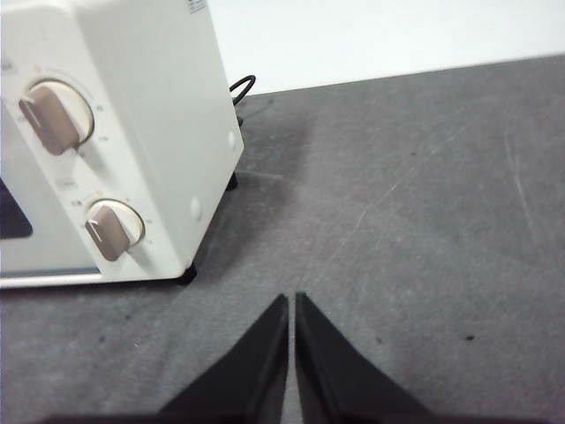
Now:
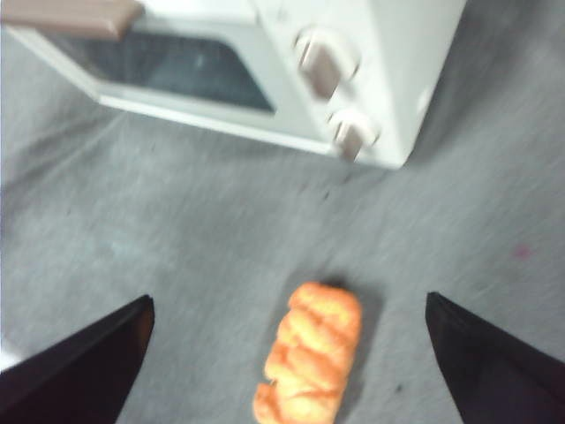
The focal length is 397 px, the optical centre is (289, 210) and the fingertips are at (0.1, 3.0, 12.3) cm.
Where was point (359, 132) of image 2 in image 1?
[115, 217]
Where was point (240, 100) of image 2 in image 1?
out of view
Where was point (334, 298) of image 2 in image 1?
out of view
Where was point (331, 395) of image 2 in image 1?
out of view
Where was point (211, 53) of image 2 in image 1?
out of view
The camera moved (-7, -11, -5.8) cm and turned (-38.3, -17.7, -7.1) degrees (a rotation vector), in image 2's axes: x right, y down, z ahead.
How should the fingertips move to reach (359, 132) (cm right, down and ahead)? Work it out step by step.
Same point in image 1: (115, 217)
Lens distortion: small
With the camera's turn undone = (115, 217) rotated by (38.3, 17.7, 7.1) degrees = (245, -99)
Disparity in y = -99 − 132 = -231 px
Pixels from centre = -99 − 210 = -309 px
Depth = (focal length × move down − pixels from centre × move ahead) / disparity = (397 × (-11) − (-309) × (-5.8)) / (-231) = (-4367 − 1792.2) / (-231) = -6159.2 / (-231) = 26.7 cm
Right of the camera = (x − centre x) × depth / focal length = (359 − 289) × 26.7 / 397 = 4.7 cm
Down from the camera = (y − centre y) × depth / focal length = (132 − 210) × 26.7 / 397 = -5.2 cm
From the fingertips = (right, down, depth) − fingertips = (4.7, -5.2, 26.7) − (0.1, 3.0, 12.3) = (4.6, -8.2, 14.4) cm
Between the fingers? no
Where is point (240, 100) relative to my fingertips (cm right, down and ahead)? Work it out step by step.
Same point in image 1: out of view, so can't triangulate
Depth by eye ≈ 31.3 cm
Right of the camera = (x − centre x) × depth / focal length = (240 − 289) × 31.3 / 397 = -3.9 cm
Down from the camera = (y − centre y) × depth / focal length = (100 − 210) × 31.3 / 397 = -8.7 cm
From the fingertips = (right, down, depth) − fingertips = (-3.9, -8.7, 31.3) − (0.1, 3.0, 12.3) = (-4.0, -11.7, 19.0) cm
Between the fingers? no
